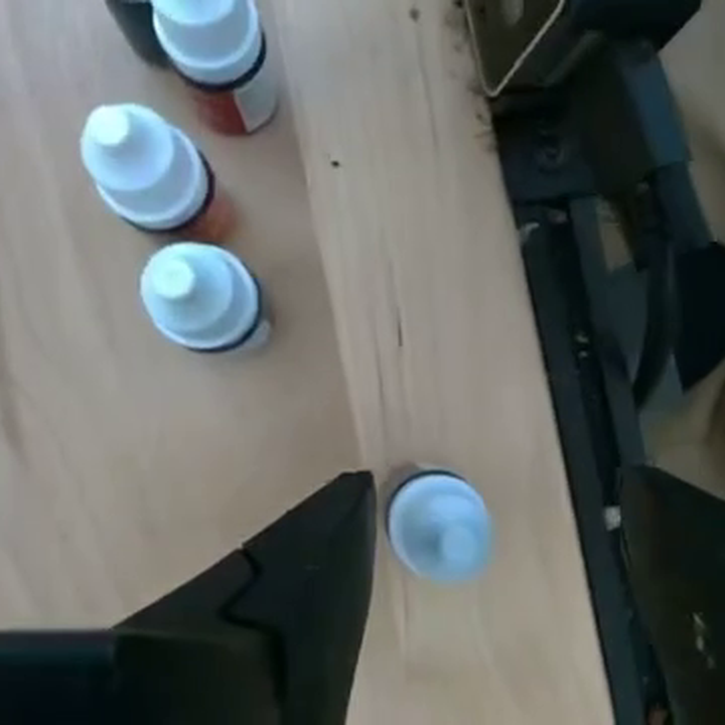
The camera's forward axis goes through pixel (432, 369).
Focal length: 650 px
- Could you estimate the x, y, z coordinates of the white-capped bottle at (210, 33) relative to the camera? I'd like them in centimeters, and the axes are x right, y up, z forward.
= [-3.6, 5.4, 10.5]
